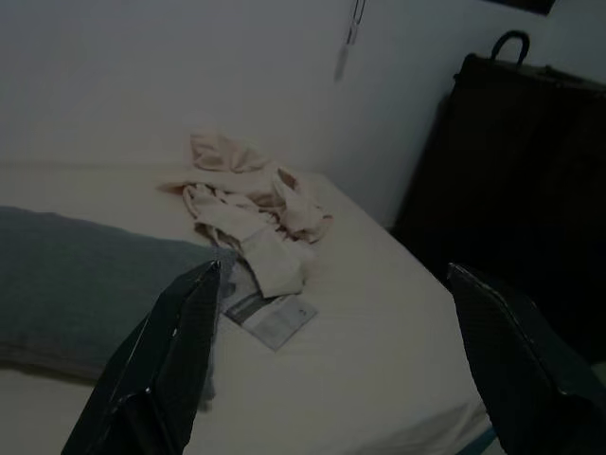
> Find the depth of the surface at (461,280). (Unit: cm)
10.4
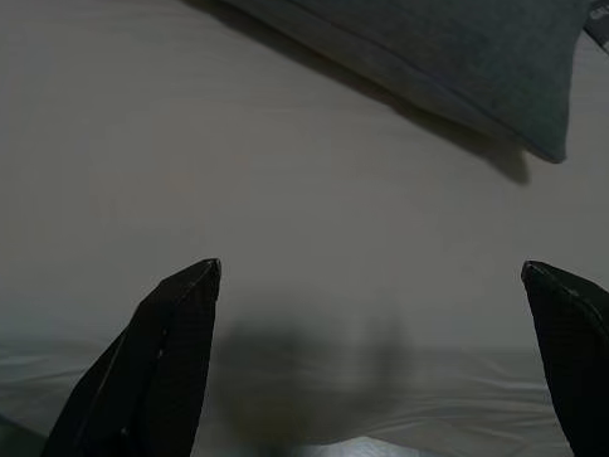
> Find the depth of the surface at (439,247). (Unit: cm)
30.9
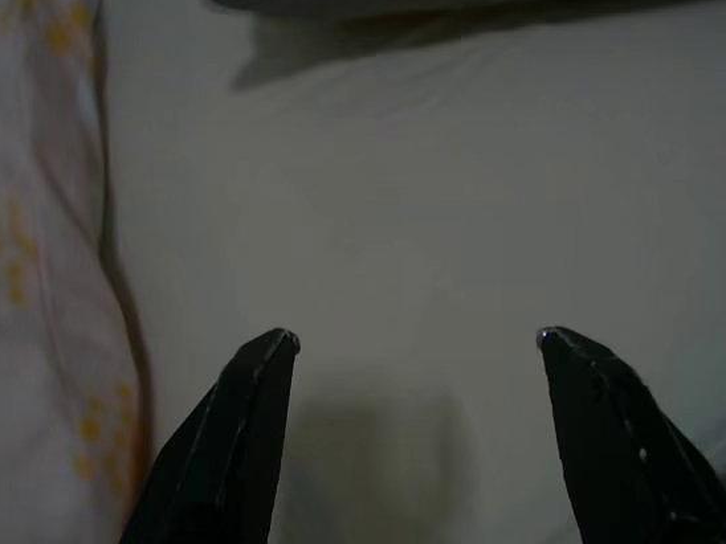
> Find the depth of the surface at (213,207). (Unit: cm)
33.9
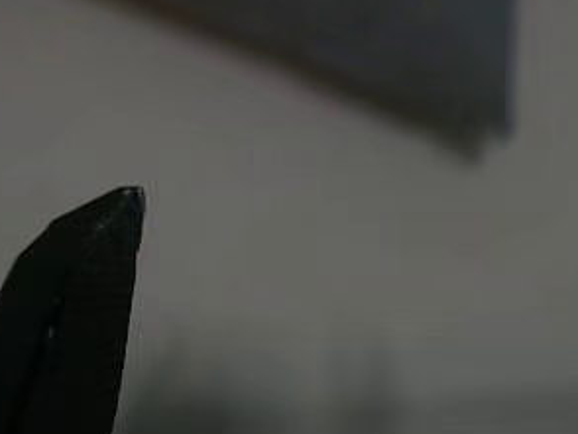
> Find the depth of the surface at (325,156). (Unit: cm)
38.6
